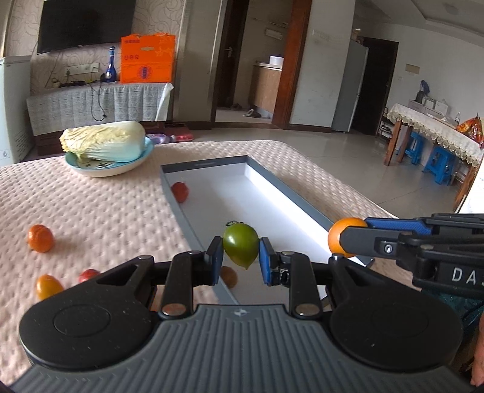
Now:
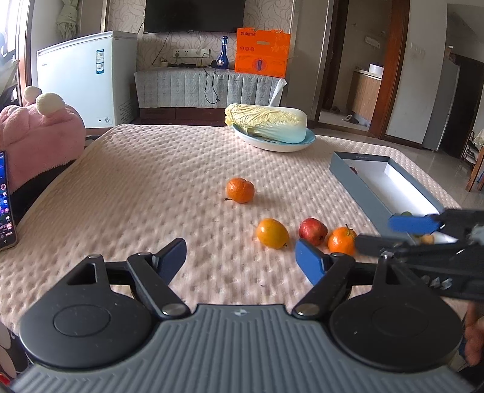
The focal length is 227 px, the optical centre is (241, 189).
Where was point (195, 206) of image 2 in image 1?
[8, 261]
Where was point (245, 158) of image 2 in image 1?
[69, 193]
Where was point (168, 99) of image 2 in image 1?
[59, 121]
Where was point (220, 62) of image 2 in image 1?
[108, 75]
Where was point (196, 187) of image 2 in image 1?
[15, 238]
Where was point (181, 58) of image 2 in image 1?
[72, 76]
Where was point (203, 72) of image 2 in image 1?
[89, 88]
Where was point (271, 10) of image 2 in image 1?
[161, 13]
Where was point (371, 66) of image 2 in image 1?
[272, 57]
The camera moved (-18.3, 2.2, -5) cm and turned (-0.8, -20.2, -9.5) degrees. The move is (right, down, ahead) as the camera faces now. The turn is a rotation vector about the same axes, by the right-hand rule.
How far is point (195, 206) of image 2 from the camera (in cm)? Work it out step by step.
In image 1: (8, 261)
Lens distortion: too large to triangulate
Depth ≈ 31.4 cm
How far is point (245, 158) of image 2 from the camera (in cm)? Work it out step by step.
In image 1: (69, 193)
Lens distortion: too large to triangulate
Depth ≈ 45.4 cm
